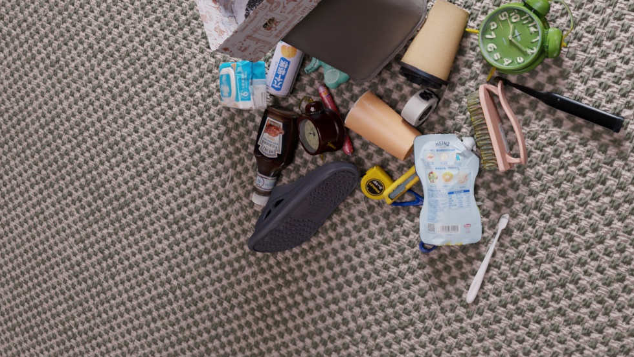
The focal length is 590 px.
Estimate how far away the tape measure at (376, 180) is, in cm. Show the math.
Edge pixels: (383, 168), (366, 196)
True size across the view ≈ 5.9 cm
Apparent size = √((383 − 366)² + (196 − 168)²) = 33 px
Depth = focal length × true size ÷ apparent size = 590 × 5.9 ÷ 33 = 105.5 cm
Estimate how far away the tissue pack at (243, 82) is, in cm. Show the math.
Edge pixels: (243, 60), (243, 109)
True size across the view ≈ 9.3 cm
Apparent size = 109 − 60 = 49 px
Depth = focal length × true size ÷ apparent size = 590 × 9.3 ÷ 49 = 112.0 cm
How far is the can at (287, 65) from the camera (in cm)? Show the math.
Edge pixels: (291, 45), (275, 95)
True size across the view ≈ 9.9 cm
Apparent size = √((291 − 275)² + (95 − 45)²) = 52 px
Depth = focal length × true size ÷ apparent size = 590 × 9.9 ÷ 52 = 112.3 cm
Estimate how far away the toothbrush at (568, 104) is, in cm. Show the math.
Edge pixels: (495, 80), (623, 126)
True size across the view ≈ 21.6 cm
Apparent size = √((623 − 495)² + (126 − 80)²) = 136 px
Depth = focal length × true size ÷ apparent size = 590 × 21.6 ÷ 136 = 93.7 cm
